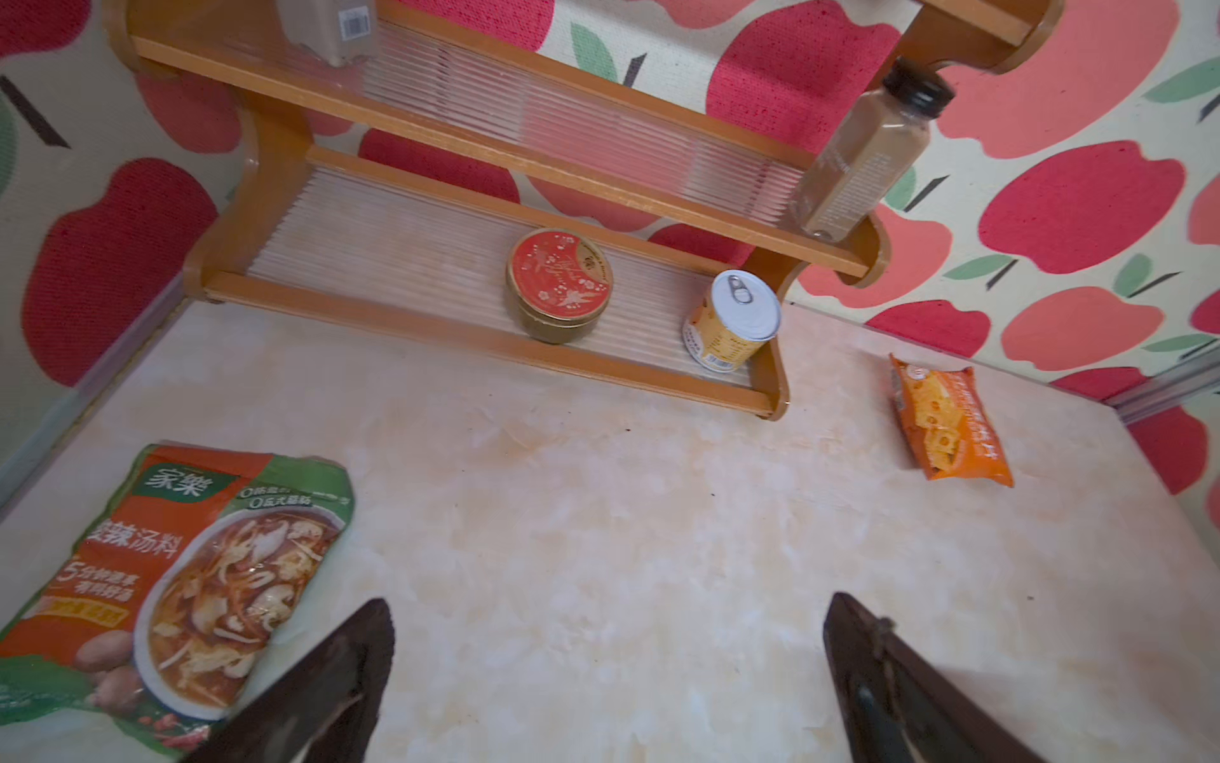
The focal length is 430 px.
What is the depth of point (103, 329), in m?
0.325
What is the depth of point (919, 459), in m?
0.435
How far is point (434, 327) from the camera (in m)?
0.343
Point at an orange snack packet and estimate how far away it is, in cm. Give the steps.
Location: (950, 435)
Edges: (906, 437), (982, 409)
Size in the image = √((982 - 906)² + (437 - 409)²) = 81 px
True size ≈ 9.0 cm
Distance = focal length · true size / size in the image = 430 · 9.0 / 81 = 47.8 cm
